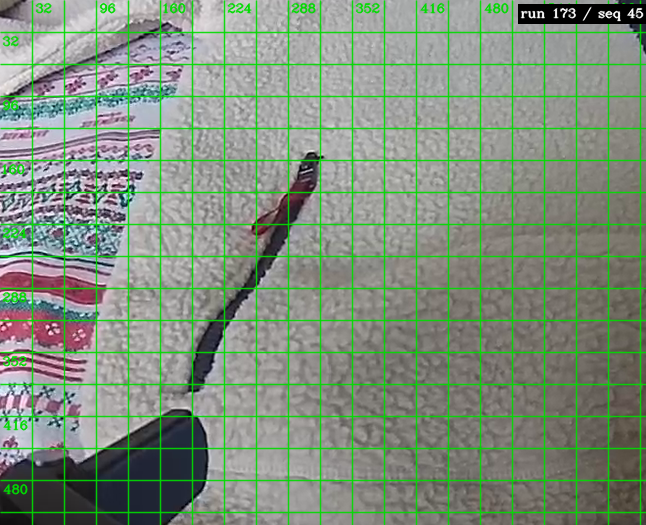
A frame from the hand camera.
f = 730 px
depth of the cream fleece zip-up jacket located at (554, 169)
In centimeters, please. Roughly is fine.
31cm
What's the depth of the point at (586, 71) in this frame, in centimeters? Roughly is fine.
36cm
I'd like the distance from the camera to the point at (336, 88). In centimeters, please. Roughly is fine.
38cm
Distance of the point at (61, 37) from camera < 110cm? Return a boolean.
true
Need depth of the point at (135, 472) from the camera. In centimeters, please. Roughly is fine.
12cm
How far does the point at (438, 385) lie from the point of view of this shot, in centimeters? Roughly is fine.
22cm
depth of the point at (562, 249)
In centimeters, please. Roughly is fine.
24cm
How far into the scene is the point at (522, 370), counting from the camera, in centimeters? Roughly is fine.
22cm
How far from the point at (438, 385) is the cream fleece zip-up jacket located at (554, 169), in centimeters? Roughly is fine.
14cm
